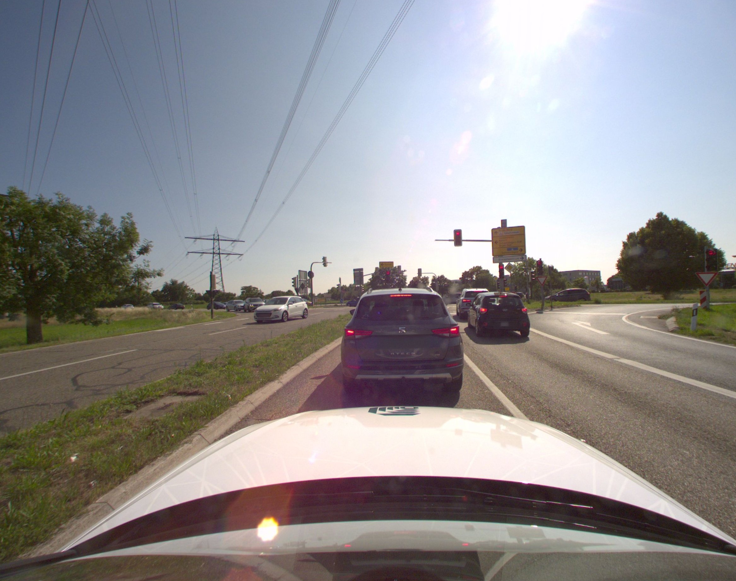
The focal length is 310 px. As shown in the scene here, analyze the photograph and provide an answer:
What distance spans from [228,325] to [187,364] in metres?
10.2

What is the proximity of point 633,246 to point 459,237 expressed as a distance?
28.7 meters

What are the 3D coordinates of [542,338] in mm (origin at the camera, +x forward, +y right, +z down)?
(9175, 5461, 1488)

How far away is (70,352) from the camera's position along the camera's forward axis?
30.0 ft

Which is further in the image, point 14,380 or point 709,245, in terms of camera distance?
point 709,245

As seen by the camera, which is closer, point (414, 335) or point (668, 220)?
point (414, 335)

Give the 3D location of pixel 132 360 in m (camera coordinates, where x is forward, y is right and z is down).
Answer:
(7.70, -5.54, 1.64)

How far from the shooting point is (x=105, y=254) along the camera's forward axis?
14.3 metres

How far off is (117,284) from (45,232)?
9.70ft

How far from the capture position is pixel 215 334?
41.0 ft

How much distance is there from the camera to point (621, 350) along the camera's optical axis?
717 cm

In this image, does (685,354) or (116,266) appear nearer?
(685,354)

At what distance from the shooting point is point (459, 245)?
80.3 feet

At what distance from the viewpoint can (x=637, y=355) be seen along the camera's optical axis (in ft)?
21.3

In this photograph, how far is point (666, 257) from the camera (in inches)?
1296

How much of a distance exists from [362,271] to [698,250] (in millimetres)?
43112

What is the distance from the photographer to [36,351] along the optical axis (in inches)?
375

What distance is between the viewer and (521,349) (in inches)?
296

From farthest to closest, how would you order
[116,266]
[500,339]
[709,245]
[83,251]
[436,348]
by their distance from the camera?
[709,245], [116,266], [83,251], [500,339], [436,348]

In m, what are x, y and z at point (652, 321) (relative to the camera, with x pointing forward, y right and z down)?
(12.13, 12.09, 1.31)

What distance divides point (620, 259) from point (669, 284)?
605 centimetres

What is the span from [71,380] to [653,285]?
49.6m

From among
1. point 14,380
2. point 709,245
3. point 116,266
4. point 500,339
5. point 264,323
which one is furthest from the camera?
point 709,245
